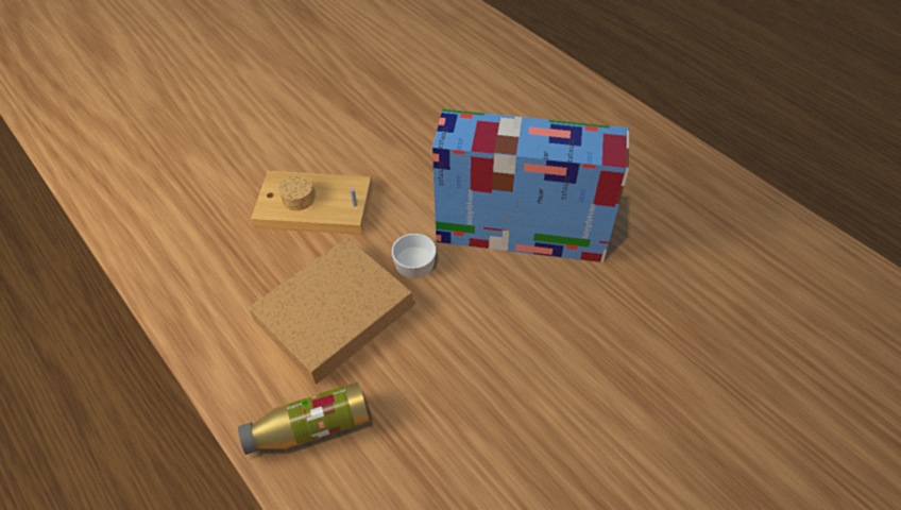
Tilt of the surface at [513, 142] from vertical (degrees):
90°
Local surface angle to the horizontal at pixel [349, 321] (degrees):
0°
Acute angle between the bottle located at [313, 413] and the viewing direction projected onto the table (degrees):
71°
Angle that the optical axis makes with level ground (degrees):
52°
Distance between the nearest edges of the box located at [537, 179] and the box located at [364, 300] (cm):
8.8 cm
